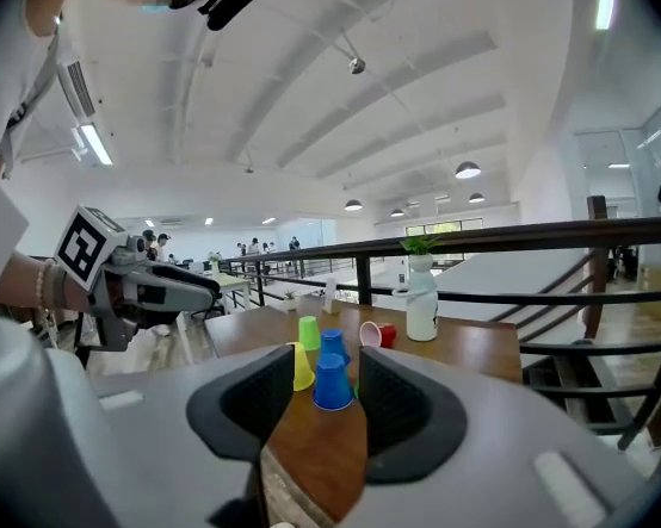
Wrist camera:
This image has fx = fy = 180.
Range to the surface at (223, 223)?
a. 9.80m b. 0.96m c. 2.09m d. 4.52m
d
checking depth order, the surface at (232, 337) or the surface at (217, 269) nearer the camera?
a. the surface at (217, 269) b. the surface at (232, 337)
b
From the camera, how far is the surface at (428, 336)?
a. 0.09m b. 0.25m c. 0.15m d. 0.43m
d
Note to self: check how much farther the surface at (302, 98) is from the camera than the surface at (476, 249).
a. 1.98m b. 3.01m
a
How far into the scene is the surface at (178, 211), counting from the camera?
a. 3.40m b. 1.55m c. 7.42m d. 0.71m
a
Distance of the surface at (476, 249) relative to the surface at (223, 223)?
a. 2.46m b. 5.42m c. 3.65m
b
